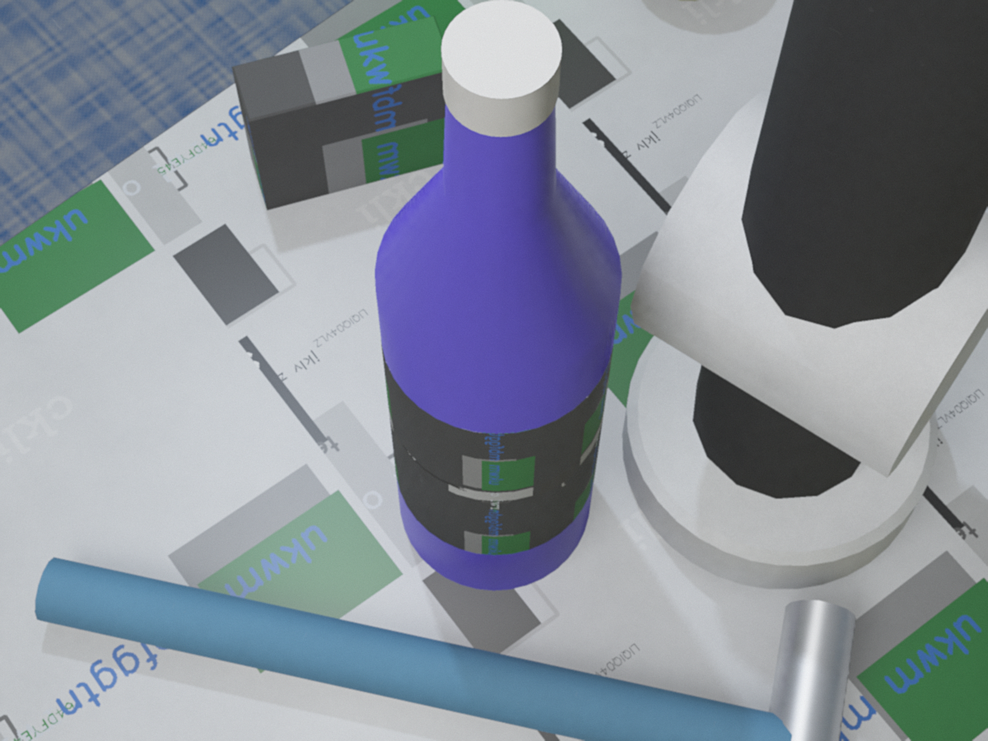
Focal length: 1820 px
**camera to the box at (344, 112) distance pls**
73.5 centimeters

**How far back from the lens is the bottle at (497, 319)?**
52.4 centimeters

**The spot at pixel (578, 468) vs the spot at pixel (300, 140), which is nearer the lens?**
The spot at pixel (578, 468)

